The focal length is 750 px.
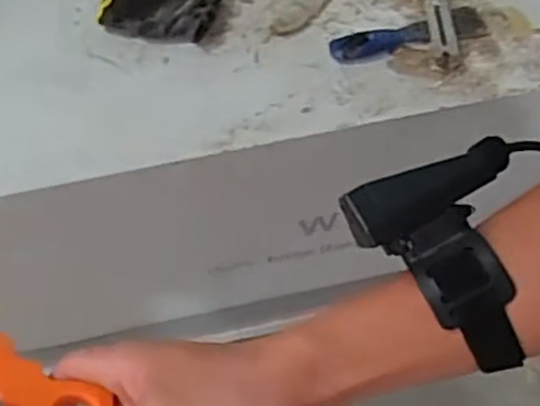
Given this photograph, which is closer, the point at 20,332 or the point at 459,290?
the point at 459,290

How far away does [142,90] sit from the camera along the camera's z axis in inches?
32.88

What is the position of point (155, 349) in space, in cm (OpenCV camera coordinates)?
(-5.5, 7.0, 35.5)

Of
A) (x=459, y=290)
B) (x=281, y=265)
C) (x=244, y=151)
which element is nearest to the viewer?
(x=459, y=290)

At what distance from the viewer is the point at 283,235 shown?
36.39 inches

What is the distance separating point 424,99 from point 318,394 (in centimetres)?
51.5

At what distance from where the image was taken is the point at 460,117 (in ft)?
2.625

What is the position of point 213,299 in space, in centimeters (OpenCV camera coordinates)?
(-7.6, 13.0, 100.7)

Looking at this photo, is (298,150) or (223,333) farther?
(223,333)

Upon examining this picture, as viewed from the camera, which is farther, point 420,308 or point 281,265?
point 281,265

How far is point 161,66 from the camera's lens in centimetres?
85.0

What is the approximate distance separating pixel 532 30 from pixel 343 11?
8.24 inches

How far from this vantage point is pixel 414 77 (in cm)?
81.8

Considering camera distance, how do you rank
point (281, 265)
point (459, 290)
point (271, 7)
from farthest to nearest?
point (281, 265), point (271, 7), point (459, 290)

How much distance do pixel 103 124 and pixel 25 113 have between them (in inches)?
3.37

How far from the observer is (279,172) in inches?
32.37

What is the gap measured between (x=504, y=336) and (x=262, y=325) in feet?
2.514

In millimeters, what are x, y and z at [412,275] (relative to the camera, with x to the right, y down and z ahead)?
(65, 33, 343)

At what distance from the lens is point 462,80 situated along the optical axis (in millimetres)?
815

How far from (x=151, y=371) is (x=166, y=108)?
1.664ft

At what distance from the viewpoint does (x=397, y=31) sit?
840 mm

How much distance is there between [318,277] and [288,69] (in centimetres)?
30.2

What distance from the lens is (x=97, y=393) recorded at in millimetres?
376
